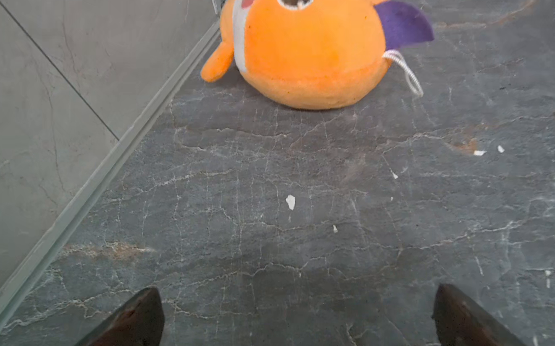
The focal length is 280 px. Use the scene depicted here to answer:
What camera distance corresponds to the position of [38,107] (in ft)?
0.83

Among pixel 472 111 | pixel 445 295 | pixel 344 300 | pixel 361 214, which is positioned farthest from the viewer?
pixel 472 111

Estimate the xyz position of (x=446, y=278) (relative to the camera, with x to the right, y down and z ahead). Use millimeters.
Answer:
(88, 51, 145)

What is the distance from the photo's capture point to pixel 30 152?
0.25m

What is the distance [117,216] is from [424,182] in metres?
0.21

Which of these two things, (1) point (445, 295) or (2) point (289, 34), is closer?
(1) point (445, 295)

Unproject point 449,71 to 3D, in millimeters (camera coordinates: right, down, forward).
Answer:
(147, -81, 226)

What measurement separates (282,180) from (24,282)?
8.93 inches

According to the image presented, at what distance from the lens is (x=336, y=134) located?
213mm

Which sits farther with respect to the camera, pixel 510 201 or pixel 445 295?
pixel 510 201

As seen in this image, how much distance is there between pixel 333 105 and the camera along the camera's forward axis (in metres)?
0.19

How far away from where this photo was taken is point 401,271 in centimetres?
15.2

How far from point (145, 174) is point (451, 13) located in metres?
0.33

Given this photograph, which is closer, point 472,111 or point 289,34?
point 289,34

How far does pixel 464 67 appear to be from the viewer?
22.5 centimetres

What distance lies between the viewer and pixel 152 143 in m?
0.25

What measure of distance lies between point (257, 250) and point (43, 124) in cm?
22.4

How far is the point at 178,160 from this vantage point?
0.23m

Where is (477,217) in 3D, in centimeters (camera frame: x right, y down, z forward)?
(11.6, 2.4, 15.8)

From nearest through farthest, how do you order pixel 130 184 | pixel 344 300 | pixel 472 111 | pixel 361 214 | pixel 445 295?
pixel 445 295 < pixel 344 300 < pixel 361 214 < pixel 472 111 < pixel 130 184

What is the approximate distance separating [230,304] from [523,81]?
0.26 m

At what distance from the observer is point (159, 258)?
0.19 m

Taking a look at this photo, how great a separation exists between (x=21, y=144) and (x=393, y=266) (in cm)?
29.7
